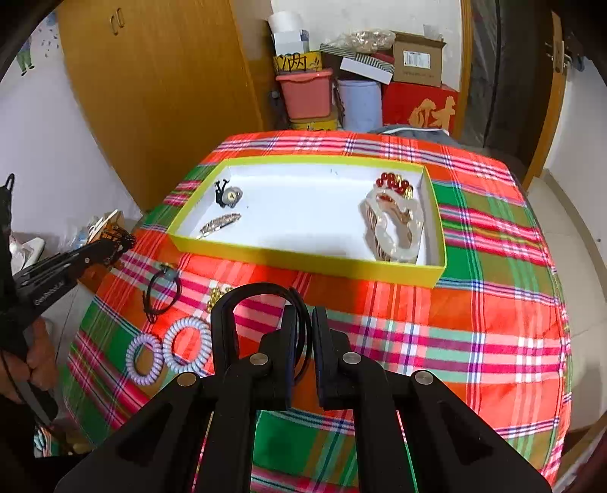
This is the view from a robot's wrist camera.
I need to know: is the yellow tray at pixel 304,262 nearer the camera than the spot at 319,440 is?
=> Nope.
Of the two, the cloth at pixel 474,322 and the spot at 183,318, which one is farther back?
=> The spot at 183,318.
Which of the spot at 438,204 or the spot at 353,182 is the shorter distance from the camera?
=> The spot at 438,204.
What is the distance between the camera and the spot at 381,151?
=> 0.32 m.
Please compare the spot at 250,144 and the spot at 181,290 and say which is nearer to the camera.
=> The spot at 181,290.
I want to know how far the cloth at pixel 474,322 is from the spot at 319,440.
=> 0.16 m.
